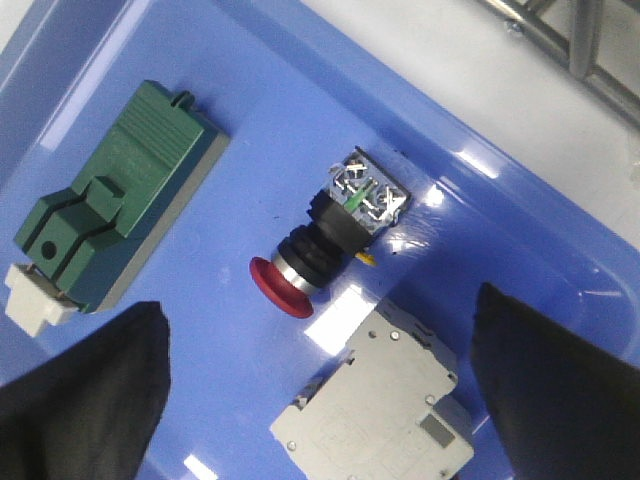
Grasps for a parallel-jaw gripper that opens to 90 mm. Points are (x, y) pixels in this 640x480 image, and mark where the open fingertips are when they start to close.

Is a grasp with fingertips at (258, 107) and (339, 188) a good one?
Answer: No

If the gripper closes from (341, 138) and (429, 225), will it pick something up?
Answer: Yes

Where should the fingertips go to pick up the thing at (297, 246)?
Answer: [[282, 215], [359, 286]]

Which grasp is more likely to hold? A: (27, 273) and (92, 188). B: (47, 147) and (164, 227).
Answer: A

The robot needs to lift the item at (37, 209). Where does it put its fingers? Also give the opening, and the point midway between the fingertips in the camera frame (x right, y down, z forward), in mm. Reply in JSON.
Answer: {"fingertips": [[29, 201], [109, 287]], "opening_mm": 64, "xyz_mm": [-124, 13, 242]}

